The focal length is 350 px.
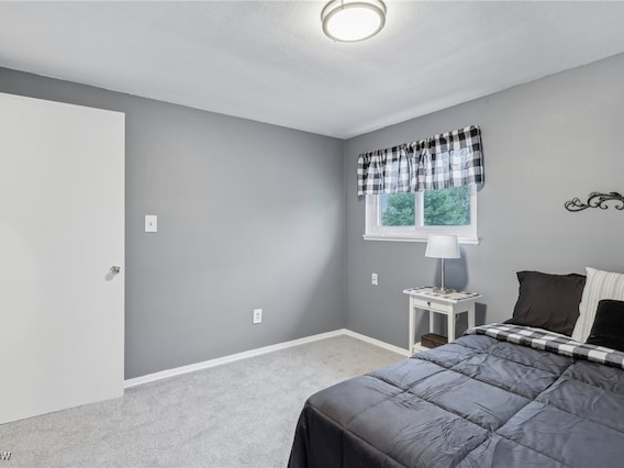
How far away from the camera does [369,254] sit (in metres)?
3.84

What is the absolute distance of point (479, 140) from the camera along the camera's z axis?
2.86m

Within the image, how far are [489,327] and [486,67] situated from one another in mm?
1692

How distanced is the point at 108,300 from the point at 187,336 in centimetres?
78

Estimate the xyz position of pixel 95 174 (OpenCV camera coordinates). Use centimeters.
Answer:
(-153, -42, 242)

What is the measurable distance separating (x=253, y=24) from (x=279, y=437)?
7.60ft

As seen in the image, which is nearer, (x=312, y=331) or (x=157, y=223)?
(x=157, y=223)

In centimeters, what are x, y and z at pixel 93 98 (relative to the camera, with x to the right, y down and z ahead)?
(-164, -102, 258)

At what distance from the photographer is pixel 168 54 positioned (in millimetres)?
2139

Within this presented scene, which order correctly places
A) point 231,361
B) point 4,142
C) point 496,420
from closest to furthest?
point 496,420 → point 4,142 → point 231,361

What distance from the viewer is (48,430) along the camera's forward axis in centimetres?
208

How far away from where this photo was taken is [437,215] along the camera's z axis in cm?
332

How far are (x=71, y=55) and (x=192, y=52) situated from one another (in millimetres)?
772

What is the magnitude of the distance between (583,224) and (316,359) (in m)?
2.34

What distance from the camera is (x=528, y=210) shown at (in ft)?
8.55

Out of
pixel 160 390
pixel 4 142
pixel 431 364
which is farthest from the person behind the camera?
pixel 160 390

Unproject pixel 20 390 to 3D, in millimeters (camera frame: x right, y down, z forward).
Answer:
(-1873, 1006, 2185)

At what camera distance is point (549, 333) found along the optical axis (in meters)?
2.04

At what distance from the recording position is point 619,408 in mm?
1284

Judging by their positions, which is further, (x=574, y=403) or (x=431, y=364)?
(x=431, y=364)

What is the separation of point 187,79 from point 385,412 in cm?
244

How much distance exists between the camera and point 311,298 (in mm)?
3873

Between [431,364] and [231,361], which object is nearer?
[431,364]
